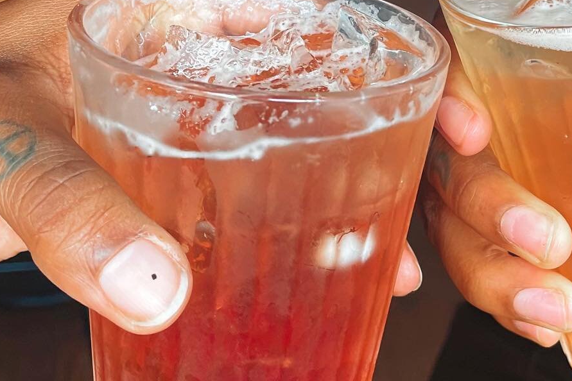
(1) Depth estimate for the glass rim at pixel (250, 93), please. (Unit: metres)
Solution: Roughly 0.331 metres from the viewpoint.
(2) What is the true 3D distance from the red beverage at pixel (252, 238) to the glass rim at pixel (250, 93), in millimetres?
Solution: roughly 37 millimetres
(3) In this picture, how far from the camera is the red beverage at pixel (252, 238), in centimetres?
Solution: Approximately 34.8 centimetres.
